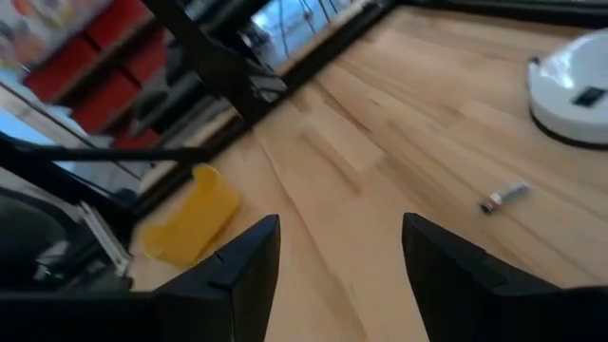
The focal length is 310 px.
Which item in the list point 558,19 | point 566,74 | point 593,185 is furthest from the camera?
point 558,19

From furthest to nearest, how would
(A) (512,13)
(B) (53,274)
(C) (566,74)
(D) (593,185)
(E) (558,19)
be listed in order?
(B) (53,274) > (A) (512,13) > (E) (558,19) > (C) (566,74) > (D) (593,185)

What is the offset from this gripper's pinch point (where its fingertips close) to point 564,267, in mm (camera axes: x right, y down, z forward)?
(178, 50, 113)

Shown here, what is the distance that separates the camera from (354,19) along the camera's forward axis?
2.129ft

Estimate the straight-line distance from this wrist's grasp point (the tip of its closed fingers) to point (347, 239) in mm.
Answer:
240

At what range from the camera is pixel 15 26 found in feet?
5.965

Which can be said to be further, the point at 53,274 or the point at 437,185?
the point at 53,274

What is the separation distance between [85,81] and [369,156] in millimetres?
2496

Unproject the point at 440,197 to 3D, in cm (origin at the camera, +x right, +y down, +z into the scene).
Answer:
(13.6, 2.4, 31.1)

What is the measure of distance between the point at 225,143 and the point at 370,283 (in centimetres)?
44.8

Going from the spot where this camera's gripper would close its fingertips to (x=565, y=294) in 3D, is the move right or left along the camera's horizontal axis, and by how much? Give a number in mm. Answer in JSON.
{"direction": "right", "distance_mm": 26}

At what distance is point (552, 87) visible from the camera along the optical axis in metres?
0.281

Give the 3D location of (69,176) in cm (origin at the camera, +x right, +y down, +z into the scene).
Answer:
(-44.3, 0.6, 57.1)

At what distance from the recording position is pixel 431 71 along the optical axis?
1.434 ft

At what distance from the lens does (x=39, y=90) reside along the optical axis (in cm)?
205.8

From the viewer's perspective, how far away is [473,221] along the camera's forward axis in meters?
0.277

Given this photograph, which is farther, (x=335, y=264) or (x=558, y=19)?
(x=558, y=19)

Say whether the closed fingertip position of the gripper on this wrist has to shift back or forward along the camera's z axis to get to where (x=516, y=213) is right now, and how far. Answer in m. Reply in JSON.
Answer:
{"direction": "forward", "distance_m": 0.153}

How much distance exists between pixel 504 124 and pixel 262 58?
696 millimetres

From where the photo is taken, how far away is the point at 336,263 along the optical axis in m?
0.328

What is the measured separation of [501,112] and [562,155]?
81 millimetres

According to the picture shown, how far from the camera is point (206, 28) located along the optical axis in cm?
82.5

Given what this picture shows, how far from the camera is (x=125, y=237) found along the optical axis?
632 millimetres

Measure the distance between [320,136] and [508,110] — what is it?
0.827 ft

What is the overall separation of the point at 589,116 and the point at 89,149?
695 mm

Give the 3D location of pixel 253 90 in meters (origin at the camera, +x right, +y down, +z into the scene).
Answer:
(-0.106, -0.165, 0.618)

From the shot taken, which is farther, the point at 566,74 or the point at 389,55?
the point at 389,55
